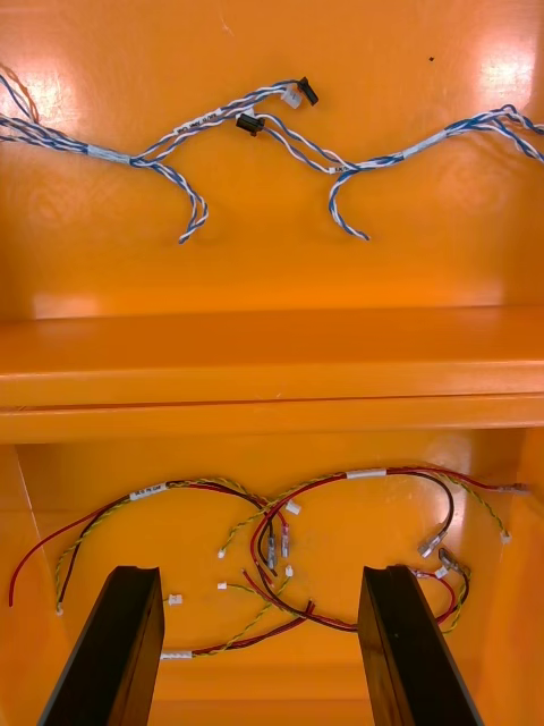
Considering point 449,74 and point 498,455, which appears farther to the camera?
point 498,455

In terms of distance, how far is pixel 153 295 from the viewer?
22.9cm

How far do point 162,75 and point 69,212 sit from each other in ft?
0.248

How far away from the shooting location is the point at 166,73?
192 millimetres

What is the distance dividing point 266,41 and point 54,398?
17.4cm

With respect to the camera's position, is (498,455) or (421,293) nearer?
(421,293)

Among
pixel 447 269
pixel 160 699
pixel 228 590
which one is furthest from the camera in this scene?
pixel 160 699

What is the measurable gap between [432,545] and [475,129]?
23.5 cm

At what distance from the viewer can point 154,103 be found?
0.645 feet

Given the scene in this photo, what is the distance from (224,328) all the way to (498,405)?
12.4 centimetres

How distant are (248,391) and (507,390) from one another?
10.4 cm

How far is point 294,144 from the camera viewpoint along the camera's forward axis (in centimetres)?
20.2

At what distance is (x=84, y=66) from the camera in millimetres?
192

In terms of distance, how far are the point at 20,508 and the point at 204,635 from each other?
0.512 feet

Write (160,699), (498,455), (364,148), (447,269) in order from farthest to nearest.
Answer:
(160,699) > (498,455) > (447,269) > (364,148)

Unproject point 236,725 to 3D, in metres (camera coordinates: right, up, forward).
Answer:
(-0.019, -0.271, 0.331)

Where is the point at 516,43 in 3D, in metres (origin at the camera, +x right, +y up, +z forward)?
(0.108, 0.135, 0.188)

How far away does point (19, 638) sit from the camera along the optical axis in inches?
10.51

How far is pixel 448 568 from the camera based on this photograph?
0.949ft

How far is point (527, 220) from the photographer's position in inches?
8.46

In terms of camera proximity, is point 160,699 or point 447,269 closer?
point 447,269

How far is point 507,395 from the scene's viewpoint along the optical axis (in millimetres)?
180

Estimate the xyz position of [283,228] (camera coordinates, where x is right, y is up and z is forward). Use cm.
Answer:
(1.0, 6.5, 21.7)
